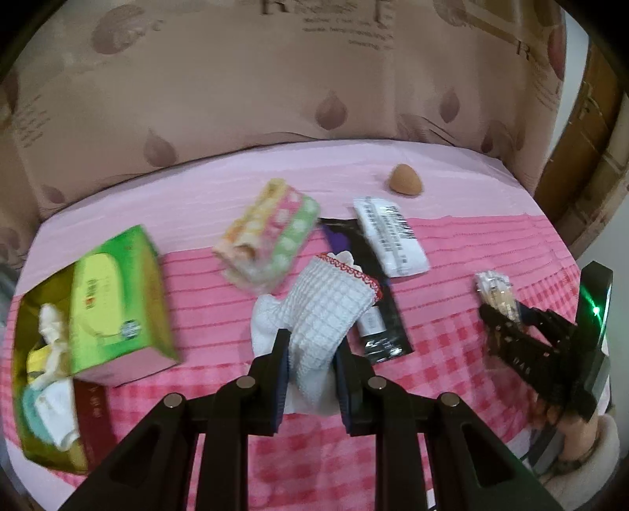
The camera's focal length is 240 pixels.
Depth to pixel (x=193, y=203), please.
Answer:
Close to 11.6 inches.
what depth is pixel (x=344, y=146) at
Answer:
It's about 14.9 inches away.
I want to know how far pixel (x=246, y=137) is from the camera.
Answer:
Somewhere near 13.8 inches.
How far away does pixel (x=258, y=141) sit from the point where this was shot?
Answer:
Its depth is about 14.3 inches.
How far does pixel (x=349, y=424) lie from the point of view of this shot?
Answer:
Somewhere near 2.5 inches.
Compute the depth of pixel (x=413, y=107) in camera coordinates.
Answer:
Pixel (x=413, y=107) sits about 13.6 inches away.
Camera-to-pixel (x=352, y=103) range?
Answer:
Approximately 12.6 inches.
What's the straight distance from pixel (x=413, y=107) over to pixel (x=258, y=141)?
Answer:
I'd say 11.6 inches.
